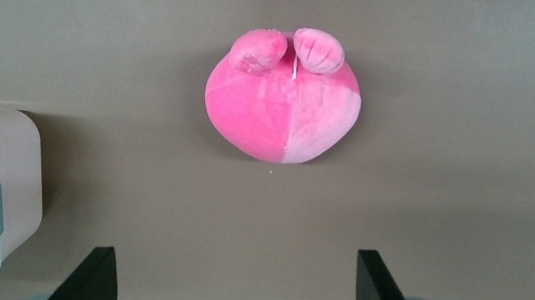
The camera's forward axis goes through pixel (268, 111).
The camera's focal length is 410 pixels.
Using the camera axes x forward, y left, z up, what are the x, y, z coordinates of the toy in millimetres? (442, -16, 13)
